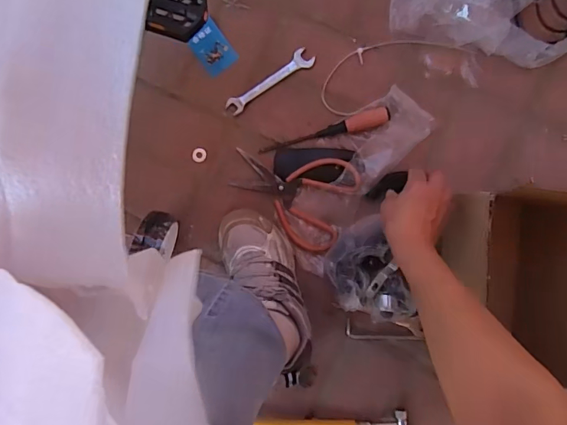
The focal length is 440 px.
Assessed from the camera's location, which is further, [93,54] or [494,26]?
[494,26]

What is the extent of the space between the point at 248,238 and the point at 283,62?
0.906ft

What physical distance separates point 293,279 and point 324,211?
0.383 ft

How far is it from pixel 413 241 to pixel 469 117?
29.0cm

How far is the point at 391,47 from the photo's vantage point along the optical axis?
2.178 ft

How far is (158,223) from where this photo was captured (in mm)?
597

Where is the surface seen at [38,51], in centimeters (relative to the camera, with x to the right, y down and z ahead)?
(-7.5, -4.9, 12.6)

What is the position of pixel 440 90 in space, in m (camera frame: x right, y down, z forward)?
(0.240, -0.187, 0.673)

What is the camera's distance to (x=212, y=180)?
68.2cm

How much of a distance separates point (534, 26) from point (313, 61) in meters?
0.333

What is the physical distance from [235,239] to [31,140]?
1.697ft

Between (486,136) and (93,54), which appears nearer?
(93,54)

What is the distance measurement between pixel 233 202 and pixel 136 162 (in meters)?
0.168

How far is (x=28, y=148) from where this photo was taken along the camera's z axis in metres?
0.130

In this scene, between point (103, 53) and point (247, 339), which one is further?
point (247, 339)

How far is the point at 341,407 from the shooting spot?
0.695 metres

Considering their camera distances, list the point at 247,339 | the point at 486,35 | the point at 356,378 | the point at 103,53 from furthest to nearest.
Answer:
the point at 356,378 > the point at 486,35 > the point at 247,339 > the point at 103,53

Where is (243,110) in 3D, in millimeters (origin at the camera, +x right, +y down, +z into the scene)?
(-63, -159, 668)

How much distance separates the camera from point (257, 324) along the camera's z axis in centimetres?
47.9

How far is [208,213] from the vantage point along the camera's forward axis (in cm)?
68.5

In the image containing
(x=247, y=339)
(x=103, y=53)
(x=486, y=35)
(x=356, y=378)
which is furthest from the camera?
(x=356, y=378)

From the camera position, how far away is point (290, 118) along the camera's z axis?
67.2 centimetres

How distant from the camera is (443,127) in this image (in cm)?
67.9
